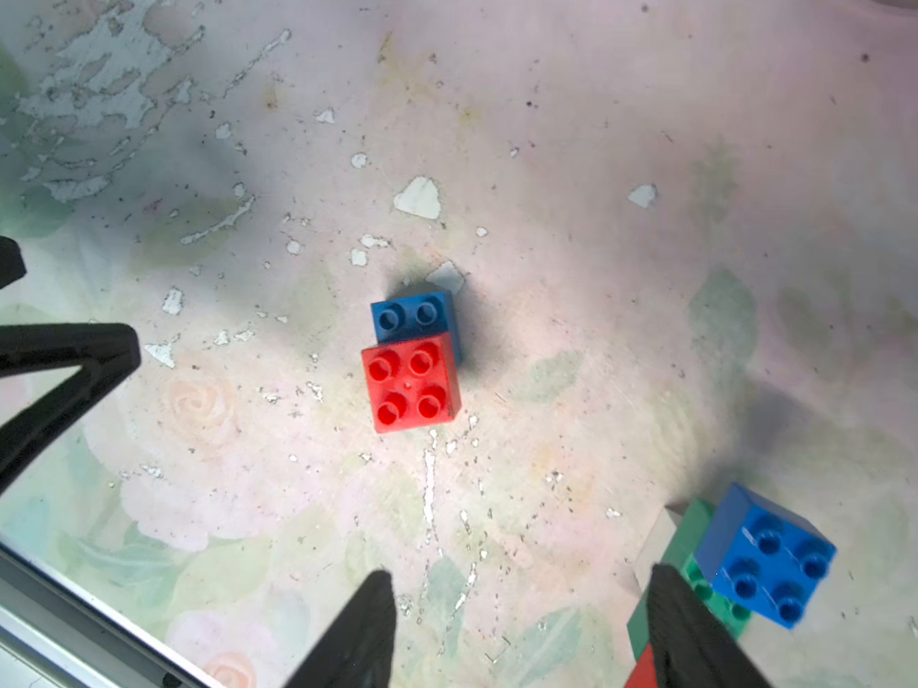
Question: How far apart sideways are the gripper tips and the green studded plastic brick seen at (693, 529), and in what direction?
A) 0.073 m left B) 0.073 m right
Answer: B) 0.073 m right

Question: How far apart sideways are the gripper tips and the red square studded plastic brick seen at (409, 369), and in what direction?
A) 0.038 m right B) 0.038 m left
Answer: B) 0.038 m left

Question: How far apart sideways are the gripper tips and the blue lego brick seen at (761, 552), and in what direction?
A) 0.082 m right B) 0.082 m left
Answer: A) 0.082 m right

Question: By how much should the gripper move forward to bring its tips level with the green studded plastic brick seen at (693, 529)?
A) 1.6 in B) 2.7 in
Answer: B) 2.7 in

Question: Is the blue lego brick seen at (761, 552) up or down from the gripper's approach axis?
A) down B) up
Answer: A) down

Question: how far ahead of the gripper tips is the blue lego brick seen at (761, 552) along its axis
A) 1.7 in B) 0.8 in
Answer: A) 1.7 in

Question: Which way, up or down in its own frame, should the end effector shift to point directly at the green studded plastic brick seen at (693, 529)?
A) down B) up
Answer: A) down

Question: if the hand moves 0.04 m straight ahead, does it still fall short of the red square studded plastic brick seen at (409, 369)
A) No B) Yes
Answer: B) Yes

